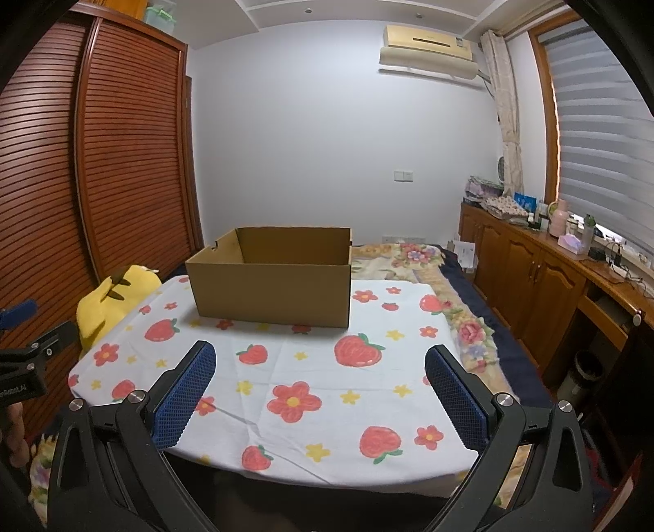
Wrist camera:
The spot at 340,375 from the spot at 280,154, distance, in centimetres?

I'd say 210cm.

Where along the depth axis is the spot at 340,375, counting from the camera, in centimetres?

Estimated at 34cm.

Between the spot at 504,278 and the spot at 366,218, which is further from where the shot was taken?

That's the spot at 366,218.

